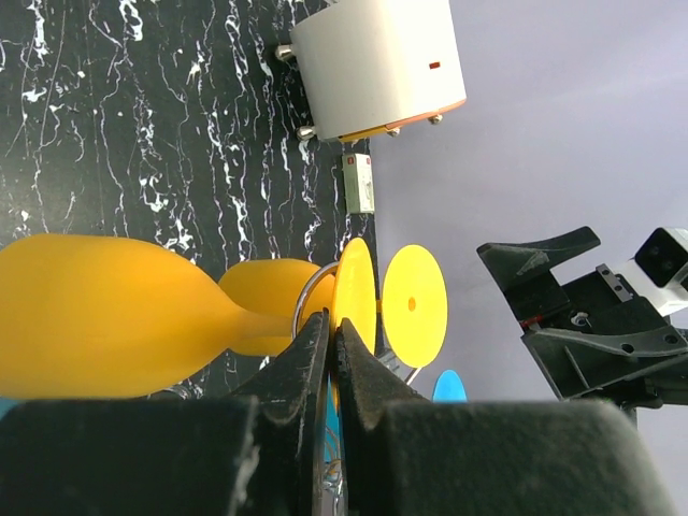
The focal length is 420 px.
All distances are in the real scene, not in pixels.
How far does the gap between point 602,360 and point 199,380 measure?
17.09 inches

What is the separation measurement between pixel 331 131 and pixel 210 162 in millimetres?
191

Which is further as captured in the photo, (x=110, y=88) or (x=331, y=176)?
(x=331, y=176)

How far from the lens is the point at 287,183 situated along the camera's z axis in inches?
26.52

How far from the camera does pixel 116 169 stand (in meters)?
0.442

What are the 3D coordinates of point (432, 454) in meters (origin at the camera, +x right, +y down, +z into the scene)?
(0.007, 0.014, 0.031)

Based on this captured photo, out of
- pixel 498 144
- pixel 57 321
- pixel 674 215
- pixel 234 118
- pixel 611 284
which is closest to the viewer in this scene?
pixel 57 321

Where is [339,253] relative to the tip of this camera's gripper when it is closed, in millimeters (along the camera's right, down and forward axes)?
(8, -34, 647)

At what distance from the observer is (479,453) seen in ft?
0.101

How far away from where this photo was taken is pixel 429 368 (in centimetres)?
93.7

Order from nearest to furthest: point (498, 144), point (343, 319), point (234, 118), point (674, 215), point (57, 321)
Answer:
point (343, 319) < point (57, 321) < point (234, 118) < point (674, 215) < point (498, 144)

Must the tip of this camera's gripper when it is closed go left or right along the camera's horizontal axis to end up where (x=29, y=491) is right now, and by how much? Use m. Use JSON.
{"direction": "left", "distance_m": 0.020}

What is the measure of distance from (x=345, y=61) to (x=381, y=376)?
1.857ft

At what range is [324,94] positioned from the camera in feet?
2.015

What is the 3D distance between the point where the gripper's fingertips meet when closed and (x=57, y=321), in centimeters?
10.7

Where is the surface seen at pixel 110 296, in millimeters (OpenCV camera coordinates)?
(-91, 14, 169)

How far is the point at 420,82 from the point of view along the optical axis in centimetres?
55.8

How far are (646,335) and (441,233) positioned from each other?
1.938 feet

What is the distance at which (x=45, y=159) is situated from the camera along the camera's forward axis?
38.5cm

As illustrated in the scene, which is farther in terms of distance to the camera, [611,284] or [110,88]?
[110,88]

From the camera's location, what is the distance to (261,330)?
195 mm

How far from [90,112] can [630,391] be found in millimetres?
577

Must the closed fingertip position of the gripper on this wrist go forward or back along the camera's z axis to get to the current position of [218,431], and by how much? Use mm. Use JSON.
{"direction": "back", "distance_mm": 117}

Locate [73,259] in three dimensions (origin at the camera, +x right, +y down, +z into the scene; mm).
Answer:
(-110, -1, 176)

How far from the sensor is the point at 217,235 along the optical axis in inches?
21.77

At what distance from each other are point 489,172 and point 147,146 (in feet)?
2.040

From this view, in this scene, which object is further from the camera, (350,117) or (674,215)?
(674,215)
